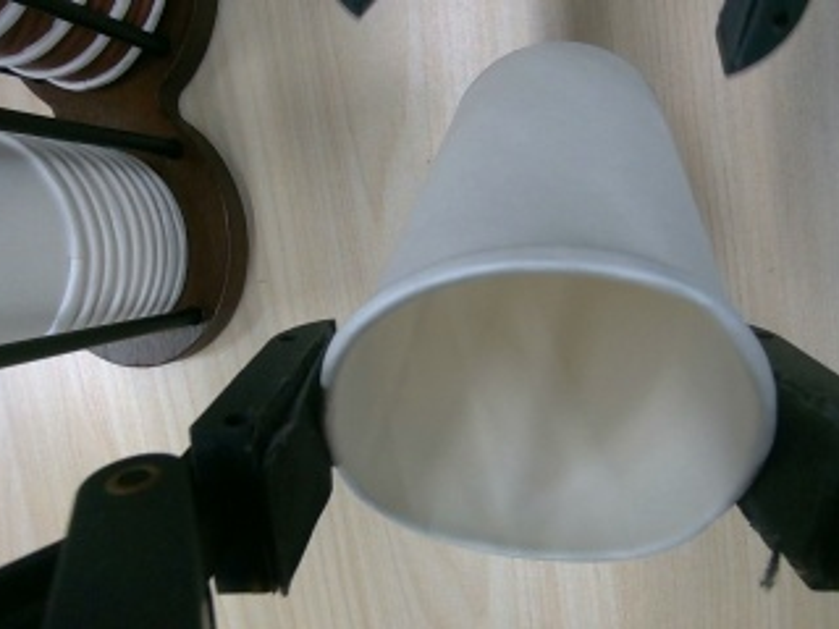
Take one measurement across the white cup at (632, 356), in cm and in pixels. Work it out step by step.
Real span ≈ 5.5 cm
Opposite edges: (405, 234), (772, 431)
Span in the image = sqrt((772 - 405)^2 + (431 - 234)^2) = 417 px
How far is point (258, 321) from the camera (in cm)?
23.0
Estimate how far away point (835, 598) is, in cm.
18.1
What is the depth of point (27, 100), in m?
0.254
